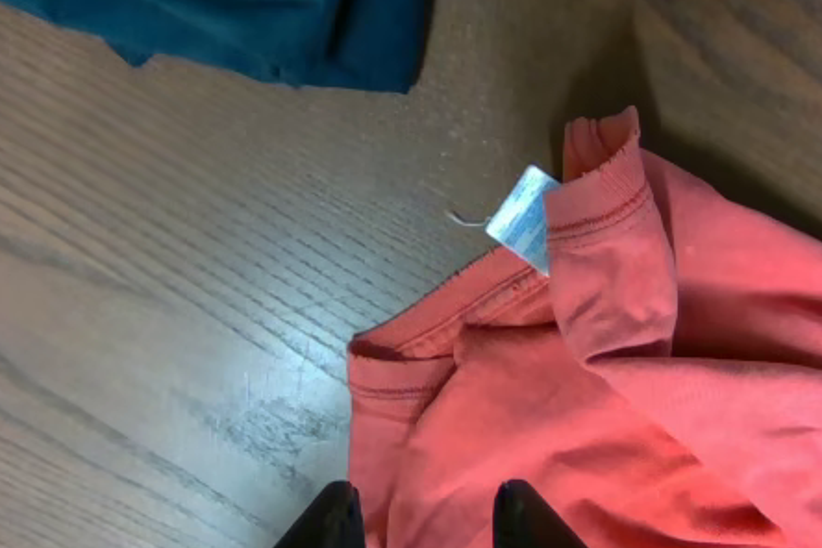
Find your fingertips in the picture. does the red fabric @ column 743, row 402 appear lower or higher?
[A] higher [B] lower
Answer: A
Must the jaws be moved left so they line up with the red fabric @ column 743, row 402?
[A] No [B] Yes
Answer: A
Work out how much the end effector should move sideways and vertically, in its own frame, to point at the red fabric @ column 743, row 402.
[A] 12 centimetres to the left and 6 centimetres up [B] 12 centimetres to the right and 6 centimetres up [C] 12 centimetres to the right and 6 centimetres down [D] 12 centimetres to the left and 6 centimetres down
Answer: C
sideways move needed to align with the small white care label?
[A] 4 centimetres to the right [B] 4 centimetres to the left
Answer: A
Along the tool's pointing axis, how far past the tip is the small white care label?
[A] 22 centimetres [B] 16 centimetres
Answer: B
